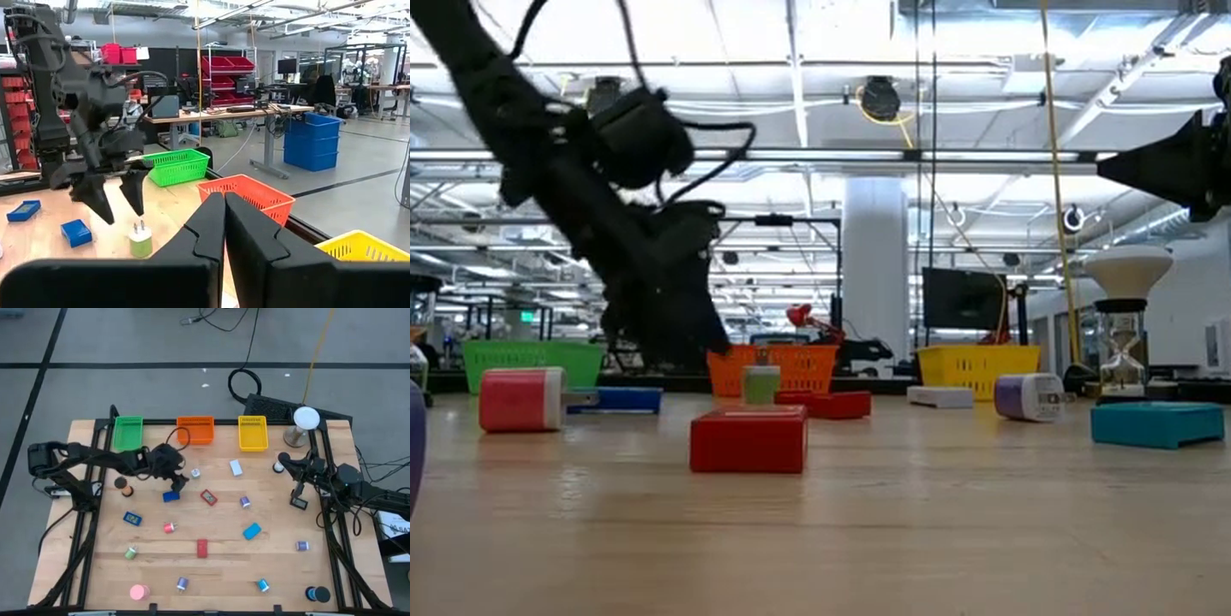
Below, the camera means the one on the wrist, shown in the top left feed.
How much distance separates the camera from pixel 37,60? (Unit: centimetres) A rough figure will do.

Approx. 59 cm.

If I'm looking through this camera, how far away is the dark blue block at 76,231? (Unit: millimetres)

Approx. 448 mm.

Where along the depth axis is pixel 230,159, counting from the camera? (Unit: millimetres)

Approx. 3294 mm.

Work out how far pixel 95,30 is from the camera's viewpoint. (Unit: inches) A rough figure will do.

Approx. 169 in.

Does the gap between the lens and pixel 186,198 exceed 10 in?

Yes.

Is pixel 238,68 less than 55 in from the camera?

No.

